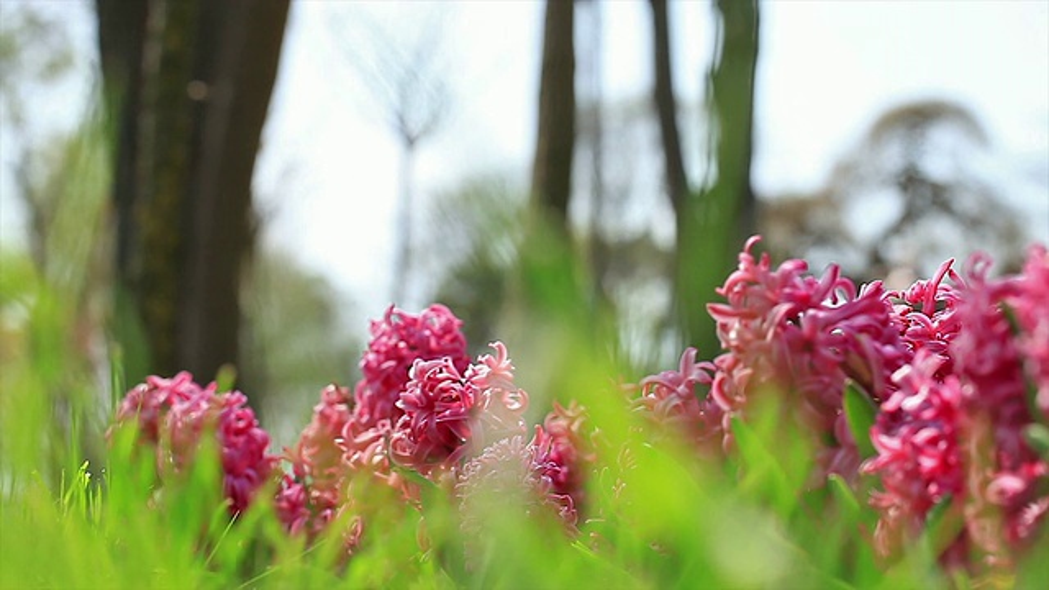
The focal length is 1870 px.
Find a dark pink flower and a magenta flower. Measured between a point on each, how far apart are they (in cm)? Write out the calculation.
Dark pink flower: at (997, 413), depth ~ 85.9 cm
Magenta flower: at (966, 415), depth ~ 86.7 cm
Offset across the image ~ 1.3 cm
Depth offset = 86.7 - 85.9 = 0.8 cm
Total distance = sqrt(offset across the image**2 + depth offset**2) = sqrt(1.3**2 + 0.8**2) = 1.5 cm
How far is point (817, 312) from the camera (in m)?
0.97
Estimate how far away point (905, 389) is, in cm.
89.8
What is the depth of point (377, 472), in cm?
128.0
